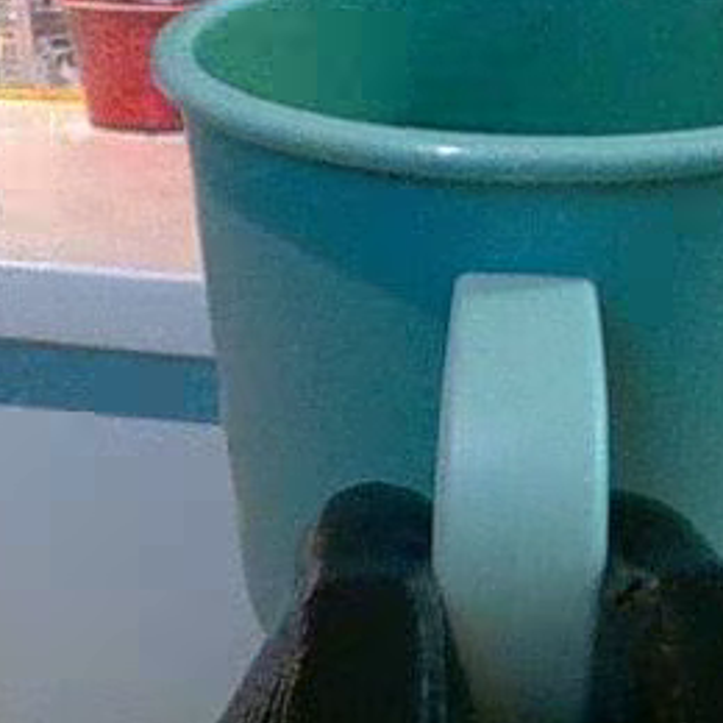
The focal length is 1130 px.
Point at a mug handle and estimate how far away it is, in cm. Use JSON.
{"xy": [521, 518], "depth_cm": 7.8}
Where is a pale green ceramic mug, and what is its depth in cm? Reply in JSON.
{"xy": [532, 207], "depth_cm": 9.3}
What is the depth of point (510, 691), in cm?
8.0
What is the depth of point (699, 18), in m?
0.152
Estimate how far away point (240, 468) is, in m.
0.137
